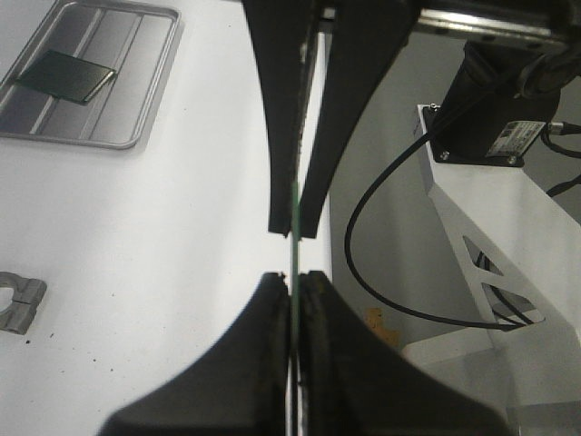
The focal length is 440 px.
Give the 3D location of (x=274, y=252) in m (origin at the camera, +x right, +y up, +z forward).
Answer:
(-0.014, -0.046, 0.374)

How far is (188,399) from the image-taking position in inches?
2.42

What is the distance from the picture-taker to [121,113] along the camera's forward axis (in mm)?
447

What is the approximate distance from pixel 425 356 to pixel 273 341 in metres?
0.839

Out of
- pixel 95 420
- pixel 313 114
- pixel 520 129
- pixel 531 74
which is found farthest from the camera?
pixel 313 114

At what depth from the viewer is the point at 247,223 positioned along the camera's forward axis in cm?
38.8

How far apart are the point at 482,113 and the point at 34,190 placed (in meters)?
0.403

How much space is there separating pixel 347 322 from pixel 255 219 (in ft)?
0.990

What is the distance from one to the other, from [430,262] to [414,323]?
0.205 meters

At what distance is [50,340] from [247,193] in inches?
7.48

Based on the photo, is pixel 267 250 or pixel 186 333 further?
pixel 267 250

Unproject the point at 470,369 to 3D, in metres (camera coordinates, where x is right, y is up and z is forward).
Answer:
(0.249, -0.237, 0.622)

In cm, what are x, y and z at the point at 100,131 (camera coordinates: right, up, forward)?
(-18.4, 6.4, 43.1)

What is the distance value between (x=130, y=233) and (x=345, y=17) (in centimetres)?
30.2

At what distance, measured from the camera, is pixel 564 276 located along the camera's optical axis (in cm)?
42.0

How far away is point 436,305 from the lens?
1206 millimetres

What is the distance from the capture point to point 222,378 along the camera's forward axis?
0.069 metres

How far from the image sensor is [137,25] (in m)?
0.540

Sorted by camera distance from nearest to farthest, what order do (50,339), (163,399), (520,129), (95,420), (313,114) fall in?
1. (163,399)
2. (95,420)
3. (50,339)
4. (520,129)
5. (313,114)

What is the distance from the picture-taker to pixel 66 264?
0.347m

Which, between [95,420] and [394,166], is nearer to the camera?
[95,420]

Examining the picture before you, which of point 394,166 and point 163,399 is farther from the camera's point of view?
point 394,166

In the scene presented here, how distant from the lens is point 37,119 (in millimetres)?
431
